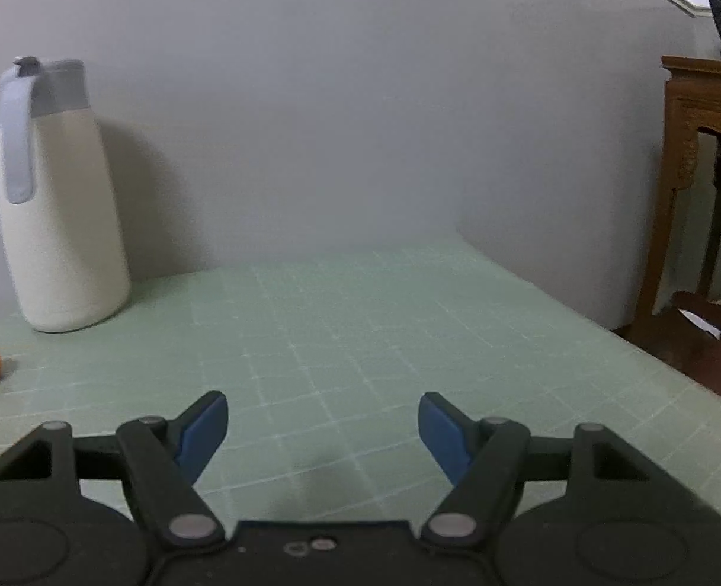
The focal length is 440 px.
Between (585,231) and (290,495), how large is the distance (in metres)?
0.74

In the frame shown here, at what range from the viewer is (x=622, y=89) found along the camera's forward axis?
0.68 m

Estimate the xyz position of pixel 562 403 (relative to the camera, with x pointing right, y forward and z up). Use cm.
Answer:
(14.2, 28.0, -7.6)

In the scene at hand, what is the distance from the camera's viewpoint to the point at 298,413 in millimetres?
280

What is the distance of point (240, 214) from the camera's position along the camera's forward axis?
52.4 cm

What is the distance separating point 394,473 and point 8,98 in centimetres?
40.0

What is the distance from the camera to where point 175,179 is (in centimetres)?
47.9

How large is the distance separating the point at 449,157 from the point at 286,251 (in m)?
0.26

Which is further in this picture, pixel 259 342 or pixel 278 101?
pixel 278 101

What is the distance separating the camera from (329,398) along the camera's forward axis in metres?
0.30

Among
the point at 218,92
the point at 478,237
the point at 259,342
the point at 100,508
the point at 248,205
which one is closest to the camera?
the point at 100,508

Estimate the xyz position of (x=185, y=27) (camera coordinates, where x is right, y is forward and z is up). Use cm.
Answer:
(-19.7, 41.6, 31.1)

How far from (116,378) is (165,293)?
167mm

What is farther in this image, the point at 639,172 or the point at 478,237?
the point at 639,172

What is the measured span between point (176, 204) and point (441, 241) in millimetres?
360

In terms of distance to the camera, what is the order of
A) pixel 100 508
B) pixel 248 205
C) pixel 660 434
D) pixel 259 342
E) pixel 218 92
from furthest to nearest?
pixel 248 205, pixel 218 92, pixel 259 342, pixel 660 434, pixel 100 508

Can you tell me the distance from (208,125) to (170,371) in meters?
0.30

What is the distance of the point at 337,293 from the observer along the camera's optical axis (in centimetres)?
45.7

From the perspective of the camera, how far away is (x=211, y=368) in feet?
1.07

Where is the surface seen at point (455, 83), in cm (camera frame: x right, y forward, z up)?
(13.7, 56.1, 29.3)

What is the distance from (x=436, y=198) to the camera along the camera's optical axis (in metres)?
0.61

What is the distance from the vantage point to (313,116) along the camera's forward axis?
0.51 m

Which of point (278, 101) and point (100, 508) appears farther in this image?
point (278, 101)
